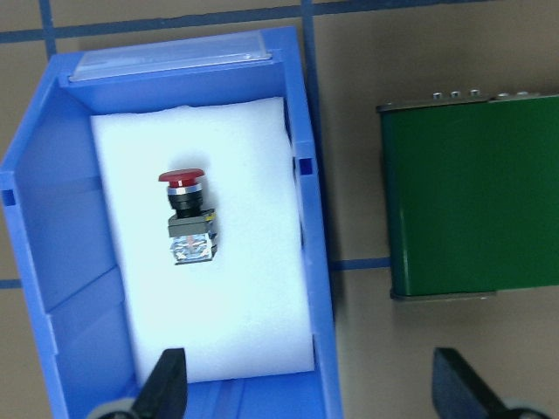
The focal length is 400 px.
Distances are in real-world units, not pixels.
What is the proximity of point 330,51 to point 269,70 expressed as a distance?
0.086 m

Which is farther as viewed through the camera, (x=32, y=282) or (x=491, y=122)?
(x=491, y=122)

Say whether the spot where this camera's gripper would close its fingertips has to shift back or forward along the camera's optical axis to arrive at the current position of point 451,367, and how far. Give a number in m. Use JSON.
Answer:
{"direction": "back", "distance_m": 0.031}

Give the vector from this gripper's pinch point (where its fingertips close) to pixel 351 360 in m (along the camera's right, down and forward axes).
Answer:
(0.059, 0.095, 0.253)

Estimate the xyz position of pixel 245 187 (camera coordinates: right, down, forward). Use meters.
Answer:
(-0.032, -0.021, 0.356)

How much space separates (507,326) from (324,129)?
0.884 ft

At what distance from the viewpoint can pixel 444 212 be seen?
32.0 centimetres

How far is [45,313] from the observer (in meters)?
0.270

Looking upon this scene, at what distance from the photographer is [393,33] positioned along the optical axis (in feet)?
1.197

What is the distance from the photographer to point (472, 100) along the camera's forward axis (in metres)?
0.305

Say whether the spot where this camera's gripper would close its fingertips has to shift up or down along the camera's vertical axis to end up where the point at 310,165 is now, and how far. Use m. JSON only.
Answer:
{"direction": "up", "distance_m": 0.085}

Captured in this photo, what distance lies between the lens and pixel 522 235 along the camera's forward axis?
322mm

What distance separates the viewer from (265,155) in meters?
0.351

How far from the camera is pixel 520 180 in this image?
316 mm

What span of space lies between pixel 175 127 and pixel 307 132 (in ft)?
0.497

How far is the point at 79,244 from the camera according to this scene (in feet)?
1.048

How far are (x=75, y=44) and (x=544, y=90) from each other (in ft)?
1.420

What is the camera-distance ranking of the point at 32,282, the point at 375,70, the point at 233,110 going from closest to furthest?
the point at 32,282, the point at 233,110, the point at 375,70

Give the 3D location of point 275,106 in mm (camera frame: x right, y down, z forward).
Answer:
(-5, -89, 345)

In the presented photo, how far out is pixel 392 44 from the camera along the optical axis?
1.202 ft

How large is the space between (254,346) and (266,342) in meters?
0.012

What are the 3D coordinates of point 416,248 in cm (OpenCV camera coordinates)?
(10.7, 3.0, 32.4)

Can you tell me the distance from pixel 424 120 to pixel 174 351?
252mm

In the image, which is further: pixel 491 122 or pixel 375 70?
pixel 375 70

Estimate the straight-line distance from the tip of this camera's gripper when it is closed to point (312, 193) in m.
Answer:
0.112

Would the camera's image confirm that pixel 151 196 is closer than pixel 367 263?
Yes

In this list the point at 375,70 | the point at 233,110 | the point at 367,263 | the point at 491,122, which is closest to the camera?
the point at 491,122
